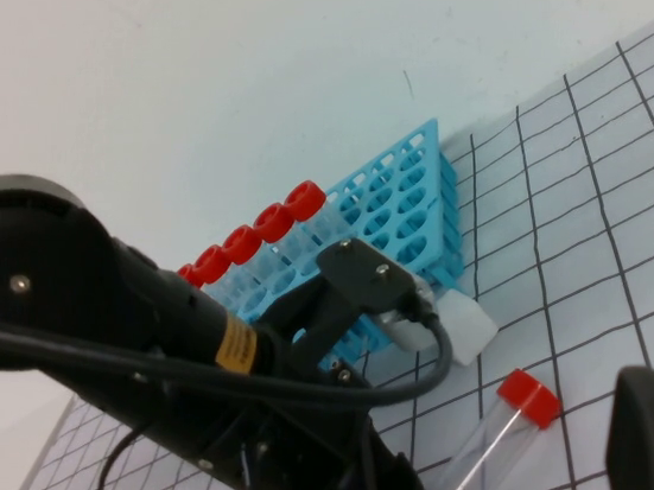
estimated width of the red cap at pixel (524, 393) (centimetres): 1.6
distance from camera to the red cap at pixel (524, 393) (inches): 13.5
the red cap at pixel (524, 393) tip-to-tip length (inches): 1.1
